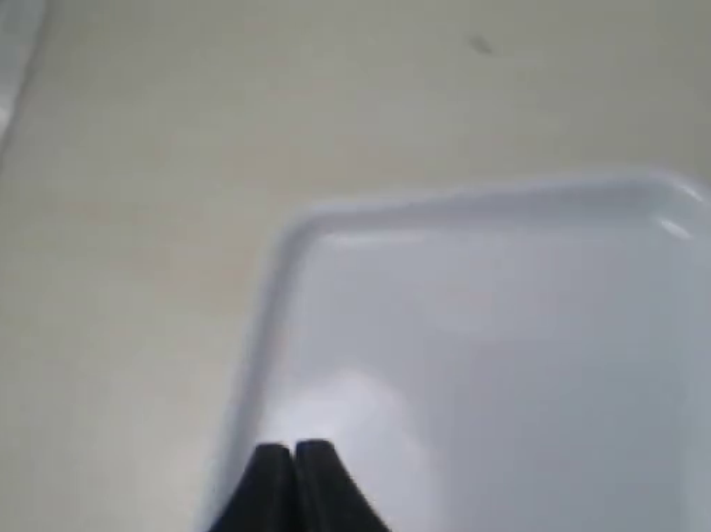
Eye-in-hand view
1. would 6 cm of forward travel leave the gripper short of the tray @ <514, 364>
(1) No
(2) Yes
(2) Yes
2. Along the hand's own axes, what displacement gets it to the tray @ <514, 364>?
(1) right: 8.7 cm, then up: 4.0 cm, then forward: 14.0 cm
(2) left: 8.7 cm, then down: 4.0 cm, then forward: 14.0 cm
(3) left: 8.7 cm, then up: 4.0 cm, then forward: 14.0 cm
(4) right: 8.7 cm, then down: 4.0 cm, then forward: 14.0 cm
(4) right: 8.7 cm, then down: 4.0 cm, then forward: 14.0 cm
